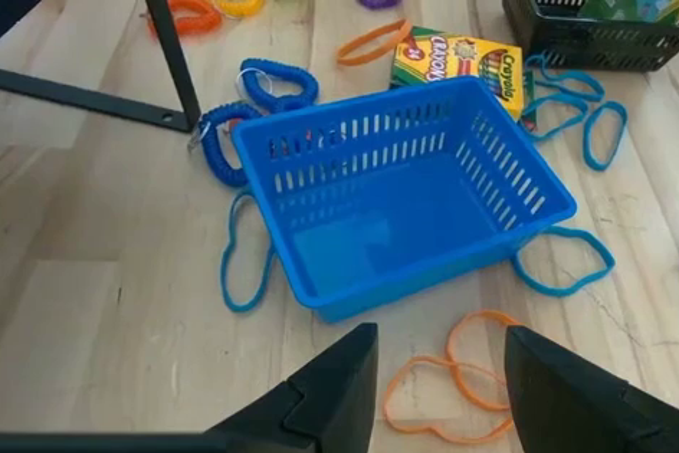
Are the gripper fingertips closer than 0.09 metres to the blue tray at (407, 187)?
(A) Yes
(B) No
B
